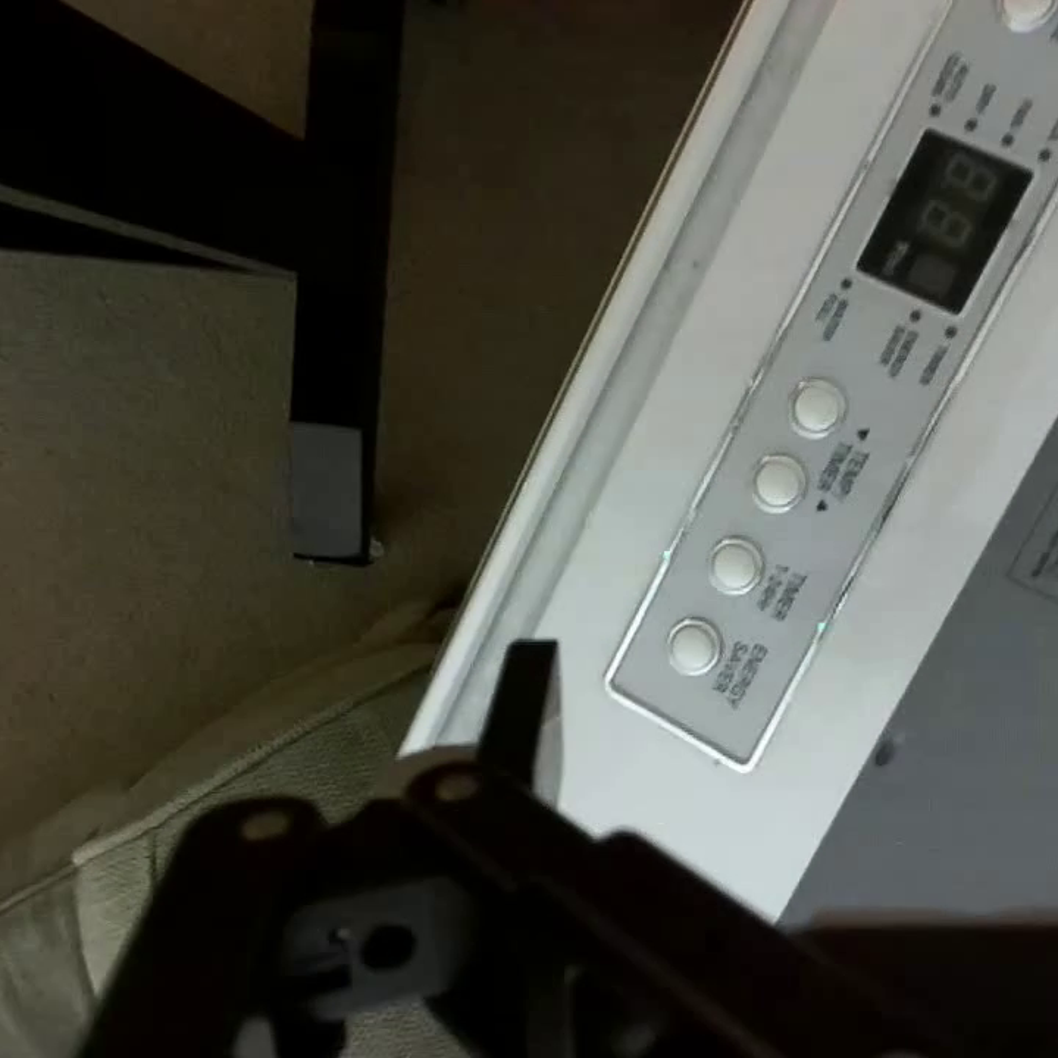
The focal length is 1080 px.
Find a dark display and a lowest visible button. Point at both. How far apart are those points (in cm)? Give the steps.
Dark display: at (949, 210), depth ≈ 27.7 cm
Lowest visible button: at (695, 637), depth ≈ 29.9 cm
Offset in the image plane ≈ 12.9 cm
Depth offset = 29.9 - 27.7 = 2.2 cm
Distance = sqrt(offset in the image plane^2 + depth offset^2) = sqrt(12.9^2 + 2.2^2) = 13.1 cm
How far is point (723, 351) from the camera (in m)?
0.295
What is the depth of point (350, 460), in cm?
105.5
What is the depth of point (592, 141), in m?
1.103
